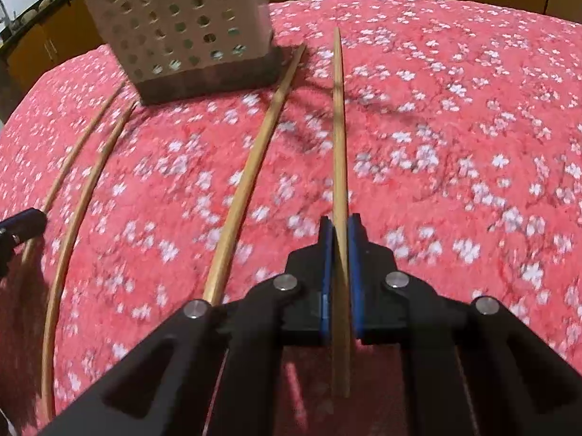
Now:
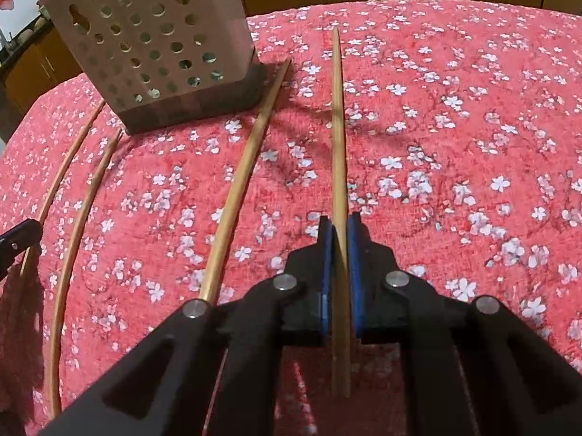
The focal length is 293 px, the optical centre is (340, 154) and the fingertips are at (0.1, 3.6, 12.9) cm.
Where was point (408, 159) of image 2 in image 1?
[417, 135]
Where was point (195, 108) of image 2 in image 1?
[215, 82]
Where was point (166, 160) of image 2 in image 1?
[183, 128]
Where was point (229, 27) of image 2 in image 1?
[254, 7]
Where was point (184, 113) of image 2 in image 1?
[203, 86]
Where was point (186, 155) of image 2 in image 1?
[205, 123]
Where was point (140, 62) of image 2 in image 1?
[165, 34]
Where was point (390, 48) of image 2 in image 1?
[400, 39]
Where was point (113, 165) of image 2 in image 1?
[127, 133]
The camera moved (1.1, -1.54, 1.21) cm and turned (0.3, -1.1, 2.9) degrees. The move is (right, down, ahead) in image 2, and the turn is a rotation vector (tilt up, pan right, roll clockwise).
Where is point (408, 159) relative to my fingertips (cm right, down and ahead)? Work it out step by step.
In image 1: (417, 135)
Lens distortion: small
Corrected for the turn = (417, 135) rotated by (-0.3, 1.1, -2.9) degrees = (422, 132)
Disparity in y = 132 − 159 = -27 px
Pixels from centre = 132 − 154 = -22 px
Depth = (focal length × move down − pixels from centre × move ahead) / disparity = (293 × (-1.54) − (-22) × 1.21) / (-27) = (-451.22 − (-26.62)) / (-27) = -424.6 / (-27) = 15.7 cm
Right of the camera = (x − centre x) × depth / focal length = (408 − 340) × 15.7 / 293 = 3.6 cm
Down from the camera = (y − centre y) × depth / focal length = (159 − 154) × 15.7 / 293 = 0.3 cm
From the fingertips = (right, down, depth) − fingertips = (3.6, 0.3, 15.7) − (0.1, 3.6, 12.9) = (3.5, -3.3, 2.8) cm
Between the fingers? no
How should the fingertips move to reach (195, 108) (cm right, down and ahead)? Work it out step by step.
In image 1: (215, 82)
Lens distortion: too large to triangulate
Estimated depth ≈ 19.0 cm
Right of the camera ≈ -10.4 cm
Down from the camera ≈ -3.3 cm
From the fingertips = (right, down, depth) − fingertips = (-10.4, -3.3, 19.0) − (0.1, 3.6, 12.9) = (-10.5, -6.9, 6.1) cm
Between the fingers? no
